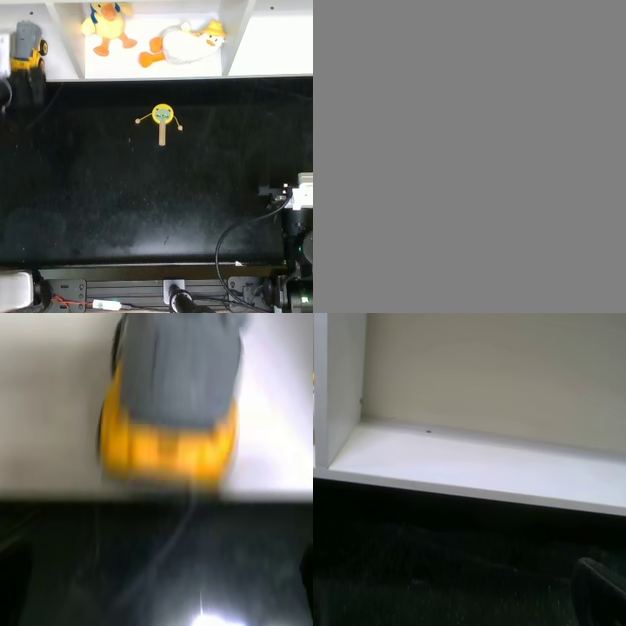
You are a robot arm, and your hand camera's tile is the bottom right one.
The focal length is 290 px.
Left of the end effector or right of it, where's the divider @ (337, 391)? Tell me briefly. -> The lateral correction needed for the divider @ (337, 391) is to the left.
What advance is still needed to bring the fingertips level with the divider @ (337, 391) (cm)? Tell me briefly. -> Measured along the approach axis, the fingertips are short of the divider @ (337, 391) by 22.7 cm.
